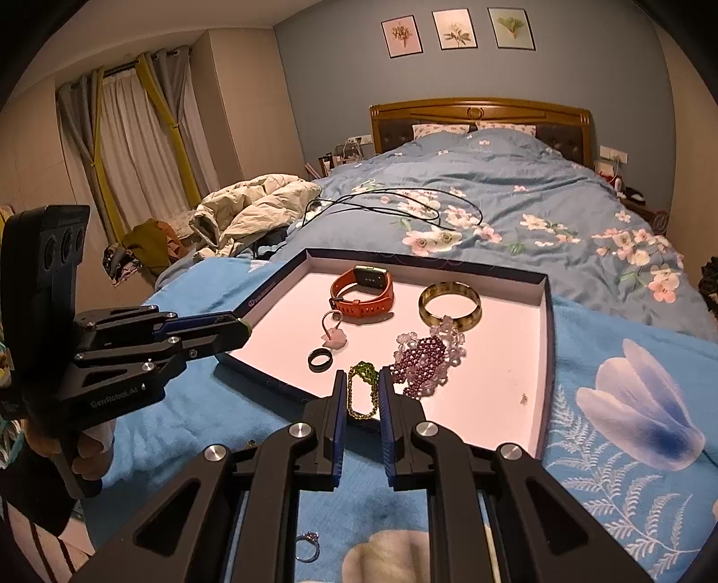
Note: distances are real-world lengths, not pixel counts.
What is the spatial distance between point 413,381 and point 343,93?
275.6cm

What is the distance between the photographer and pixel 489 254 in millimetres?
539

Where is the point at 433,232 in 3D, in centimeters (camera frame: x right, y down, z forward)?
(16.0, -17.2, 57.7)

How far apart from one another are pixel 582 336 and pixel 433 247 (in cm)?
38.9

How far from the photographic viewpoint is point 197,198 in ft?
6.925

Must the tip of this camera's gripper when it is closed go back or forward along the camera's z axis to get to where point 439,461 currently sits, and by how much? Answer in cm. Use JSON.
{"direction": "back", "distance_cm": 7.0}

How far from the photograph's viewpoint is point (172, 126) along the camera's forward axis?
162.3 centimetres

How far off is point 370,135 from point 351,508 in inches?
105.51

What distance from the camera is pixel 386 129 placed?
1983 mm

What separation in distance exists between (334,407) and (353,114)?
2.754m

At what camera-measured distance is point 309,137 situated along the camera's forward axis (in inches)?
97.66

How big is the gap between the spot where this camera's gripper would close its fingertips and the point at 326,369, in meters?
0.110

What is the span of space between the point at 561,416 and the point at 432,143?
190.8 centimetres

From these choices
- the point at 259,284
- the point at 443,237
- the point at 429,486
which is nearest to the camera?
the point at 429,486

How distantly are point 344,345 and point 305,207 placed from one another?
84.2cm

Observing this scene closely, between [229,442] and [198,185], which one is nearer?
[229,442]

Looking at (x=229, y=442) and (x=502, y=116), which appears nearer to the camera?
(x=229, y=442)

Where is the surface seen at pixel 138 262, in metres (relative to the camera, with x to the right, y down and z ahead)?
(-1.652, -0.360, 1.538)

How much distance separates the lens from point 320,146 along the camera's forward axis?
2505 millimetres

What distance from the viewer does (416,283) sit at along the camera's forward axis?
30.1cm

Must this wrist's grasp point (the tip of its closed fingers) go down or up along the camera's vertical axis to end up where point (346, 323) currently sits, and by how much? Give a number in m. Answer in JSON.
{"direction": "up", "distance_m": 0.024}

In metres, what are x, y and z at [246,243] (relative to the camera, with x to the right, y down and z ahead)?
(-0.356, -0.211, 0.791)

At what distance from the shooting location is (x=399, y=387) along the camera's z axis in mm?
206

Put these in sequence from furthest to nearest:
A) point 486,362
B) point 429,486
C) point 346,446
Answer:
point 486,362 → point 346,446 → point 429,486

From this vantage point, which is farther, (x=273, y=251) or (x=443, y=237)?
(x=273, y=251)

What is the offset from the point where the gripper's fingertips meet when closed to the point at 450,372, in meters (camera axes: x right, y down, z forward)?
(0.070, 0.012, 0.078)

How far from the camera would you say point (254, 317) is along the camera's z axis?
0.990ft
